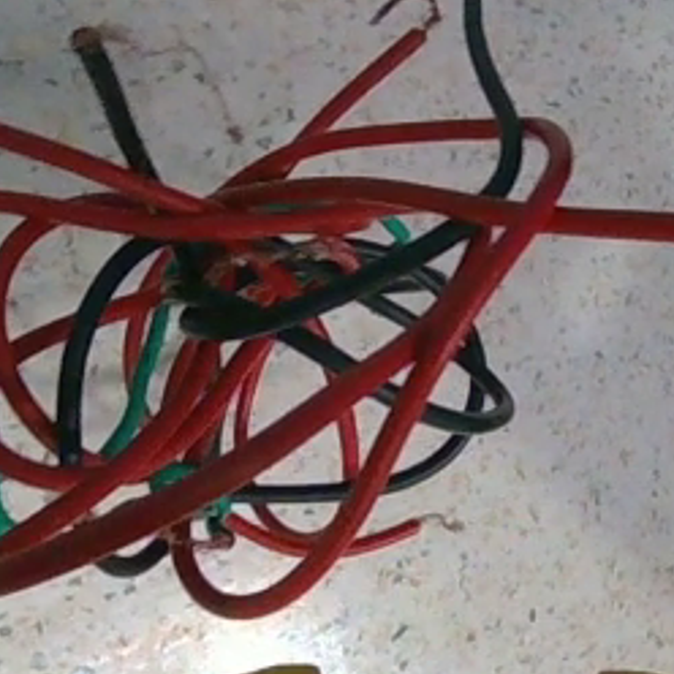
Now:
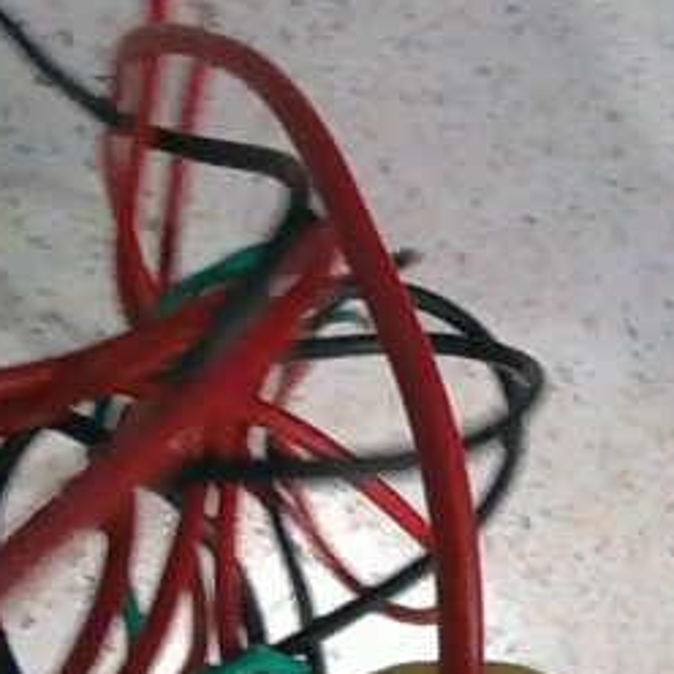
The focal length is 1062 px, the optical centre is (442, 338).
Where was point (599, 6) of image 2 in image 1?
out of view
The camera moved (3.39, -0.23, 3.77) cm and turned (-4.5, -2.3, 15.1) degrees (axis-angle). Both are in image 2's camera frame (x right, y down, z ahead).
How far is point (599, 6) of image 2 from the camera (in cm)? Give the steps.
Match in image 1: out of view, so can't triangulate
Depth ≈ 30.3 cm
